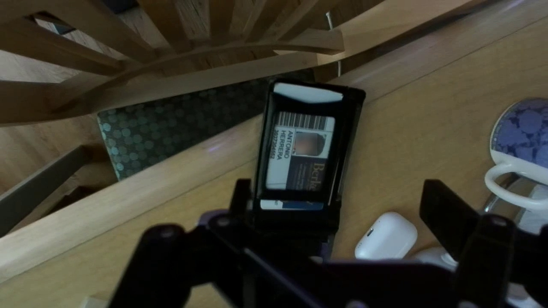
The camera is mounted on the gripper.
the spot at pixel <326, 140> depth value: 0.26 m
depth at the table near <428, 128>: 0.30 m
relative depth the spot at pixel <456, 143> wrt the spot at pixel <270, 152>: 0.06 m
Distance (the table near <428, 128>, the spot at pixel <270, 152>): 0.16 m
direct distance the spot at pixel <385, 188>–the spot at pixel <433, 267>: 0.22 m
